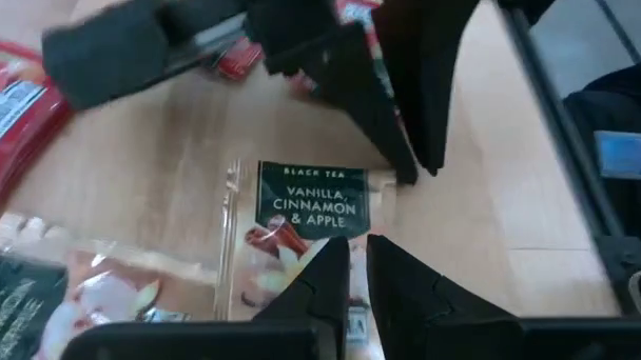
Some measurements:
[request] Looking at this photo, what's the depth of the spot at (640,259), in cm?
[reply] 14.4
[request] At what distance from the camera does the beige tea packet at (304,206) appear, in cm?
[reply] 12.8
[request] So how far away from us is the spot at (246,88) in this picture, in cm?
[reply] 15.4
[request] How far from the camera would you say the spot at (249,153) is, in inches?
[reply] 5.5
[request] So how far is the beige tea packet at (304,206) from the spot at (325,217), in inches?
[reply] 0.3
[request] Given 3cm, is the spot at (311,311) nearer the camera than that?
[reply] no
